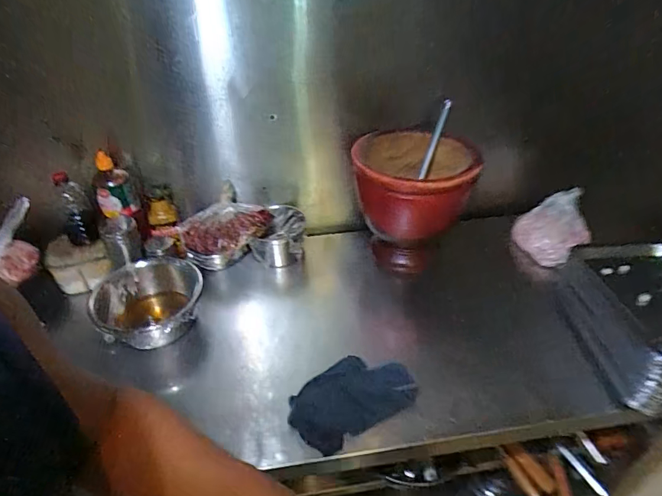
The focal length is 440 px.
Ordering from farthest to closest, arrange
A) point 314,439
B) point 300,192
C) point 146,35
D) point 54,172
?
point 300,192 > point 54,172 > point 146,35 > point 314,439

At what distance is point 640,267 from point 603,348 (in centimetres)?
19.4

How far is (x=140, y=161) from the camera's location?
3.146ft

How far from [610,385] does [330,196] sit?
689mm

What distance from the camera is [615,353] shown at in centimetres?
78.9

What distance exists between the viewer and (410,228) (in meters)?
0.947

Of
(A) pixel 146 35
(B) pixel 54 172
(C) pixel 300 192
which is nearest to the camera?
(A) pixel 146 35

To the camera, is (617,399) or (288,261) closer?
(617,399)

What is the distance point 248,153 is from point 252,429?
0.619 meters

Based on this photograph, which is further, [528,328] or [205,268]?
[205,268]

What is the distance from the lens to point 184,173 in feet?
3.296

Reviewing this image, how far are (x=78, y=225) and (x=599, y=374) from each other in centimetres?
107.6

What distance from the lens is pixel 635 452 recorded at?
0.982 m

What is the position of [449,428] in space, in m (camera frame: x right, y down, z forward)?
(0.197, 0.301, 0.727)

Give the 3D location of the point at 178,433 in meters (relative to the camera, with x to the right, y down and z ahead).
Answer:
(-0.146, 0.178, 0.419)

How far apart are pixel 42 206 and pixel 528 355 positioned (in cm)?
103.4

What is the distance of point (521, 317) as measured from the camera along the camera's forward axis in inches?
34.37

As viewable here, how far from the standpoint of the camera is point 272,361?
83.0cm

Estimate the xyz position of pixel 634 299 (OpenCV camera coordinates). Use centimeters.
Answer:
(55.2, 9.3, 79.6)

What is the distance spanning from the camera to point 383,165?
3.457 feet

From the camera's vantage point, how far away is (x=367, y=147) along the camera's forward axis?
1.001 meters

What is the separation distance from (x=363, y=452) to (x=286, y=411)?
0.142 m

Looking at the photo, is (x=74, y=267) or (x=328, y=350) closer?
(x=328, y=350)
